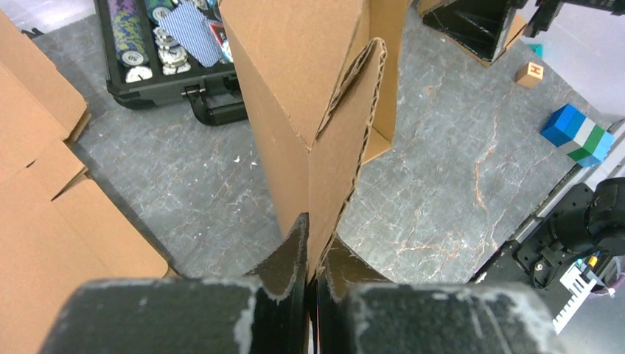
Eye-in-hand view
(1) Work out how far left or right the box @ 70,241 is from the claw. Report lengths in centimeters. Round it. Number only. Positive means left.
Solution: 30
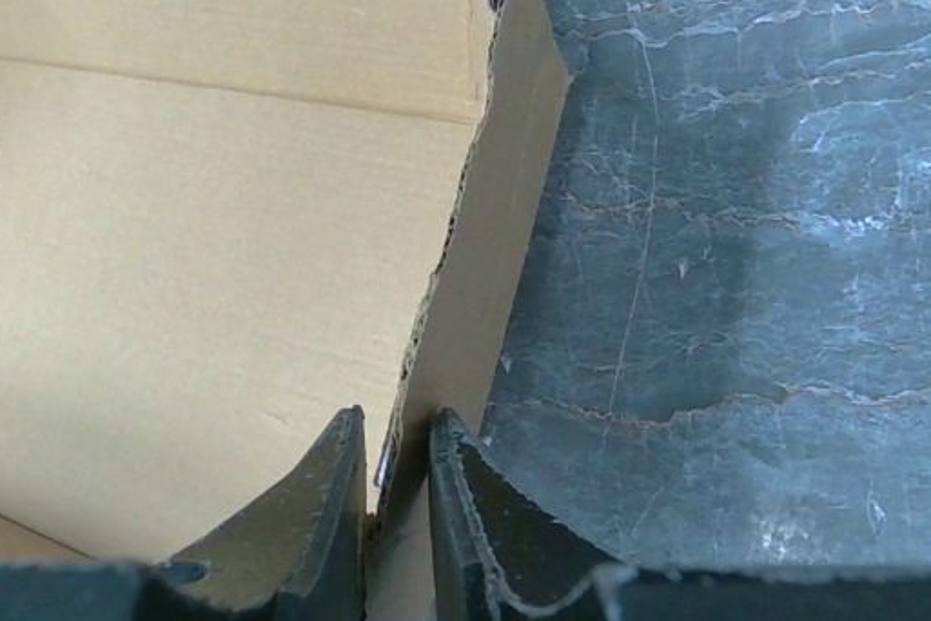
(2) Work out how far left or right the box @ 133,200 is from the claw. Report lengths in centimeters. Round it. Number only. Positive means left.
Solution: 10
